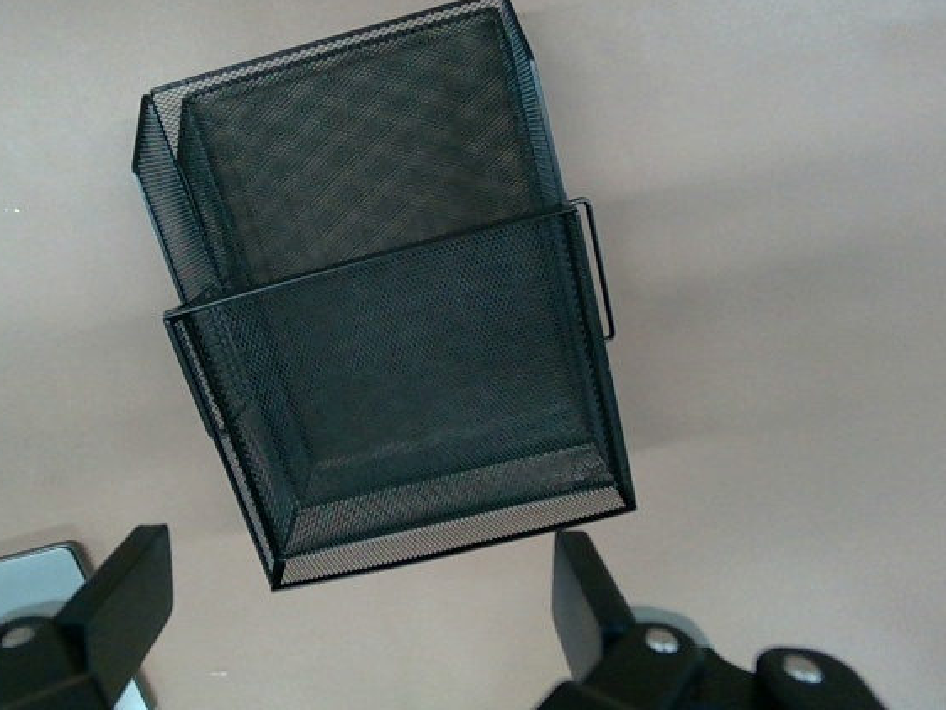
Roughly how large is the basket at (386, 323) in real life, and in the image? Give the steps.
Actual size: about 37.5 cm
Edges: (317, 44), (444, 552)
Size in pixels = sqrt((444 - 317)^2 + (552 - 44)^2) = 524 px
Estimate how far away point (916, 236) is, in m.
0.515
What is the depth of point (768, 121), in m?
0.495
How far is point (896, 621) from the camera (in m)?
0.608
